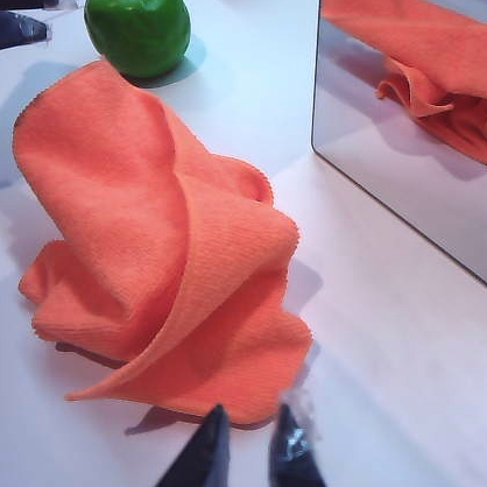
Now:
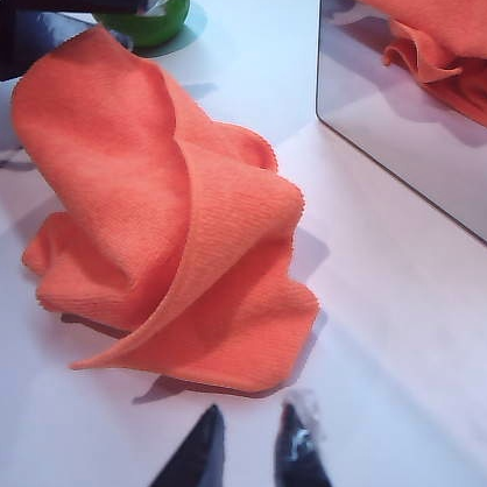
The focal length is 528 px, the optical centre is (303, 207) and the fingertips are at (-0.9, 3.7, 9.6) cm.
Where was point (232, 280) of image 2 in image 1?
[227, 311]
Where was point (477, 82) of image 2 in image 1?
[467, 117]
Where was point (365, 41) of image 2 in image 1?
[359, 75]
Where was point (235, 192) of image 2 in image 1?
[232, 226]
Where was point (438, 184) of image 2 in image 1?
[430, 217]
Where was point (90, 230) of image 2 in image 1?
[88, 260]
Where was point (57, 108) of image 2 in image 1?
[58, 139]
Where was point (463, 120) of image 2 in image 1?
[454, 154]
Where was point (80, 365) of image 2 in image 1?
[75, 395]
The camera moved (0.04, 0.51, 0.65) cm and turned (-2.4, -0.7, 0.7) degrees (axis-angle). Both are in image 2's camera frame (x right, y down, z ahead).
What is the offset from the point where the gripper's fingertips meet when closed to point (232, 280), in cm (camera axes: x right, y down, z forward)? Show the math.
Same point in image 1: (227, 311)
Lens distortion: small
Without the rotation = (227, 311) rotated by (2.4, 0.7, -0.7) degrees = (235, 289)
Shift in y = 289 - 280 = 9 px, too small to triangulate
Depth ≈ 25.8 cm
Right of the camera = (x - centre x) · depth / focal length = (232 - 303) · 25.8 / 528 = -3.5 cm
Down from the camera = (y - centre y) · depth / focal length = (280 - 207) · 25.8 / 528 = 3.6 cm
Offset = (right, down, depth) - fingertips = (-3.5, 3.6, 25.8) - (-0.9, 3.7, 9.6) = (-2.6, -0.1, 16.2) cm
Between the fingers? no
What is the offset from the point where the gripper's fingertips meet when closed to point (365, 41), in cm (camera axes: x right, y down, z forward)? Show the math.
Same point in image 1: (359, 75)
Lens distortion: small
Without the rotation = (359, 75) rotated by (2.4, 0.7, -0.7) degrees = (364, 50)
Shift in y = 50 - 41 = 9 px, too small to triangulate
Depth ≈ 30.4 cm
Right of the camera = (x - centre x) · depth / focal length = (365 - 303) · 30.4 / 528 = 3.6 cm
Down from the camera = (y - centre y) · depth / focal length = (41 - 207) · 30.4 / 528 = -9.6 cm
Offset = (right, down, depth) - fingertips = (3.6, -9.6, 30.4) - (-0.9, 3.7, 9.6) = (4.5, -13.3, 20.8) cm
Between the fingers? no
